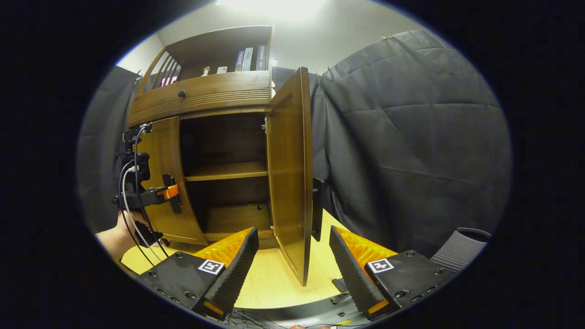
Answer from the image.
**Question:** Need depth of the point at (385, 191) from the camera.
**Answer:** About 30.4in

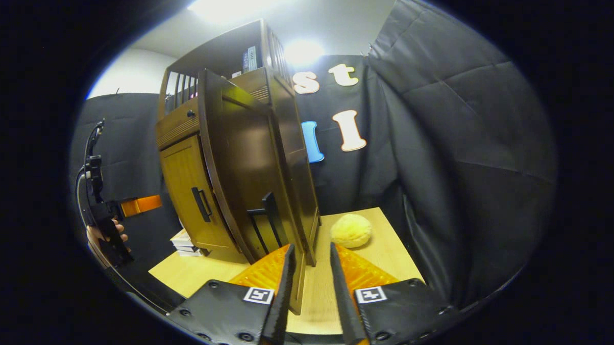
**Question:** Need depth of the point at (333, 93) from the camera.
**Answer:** About 42.8in

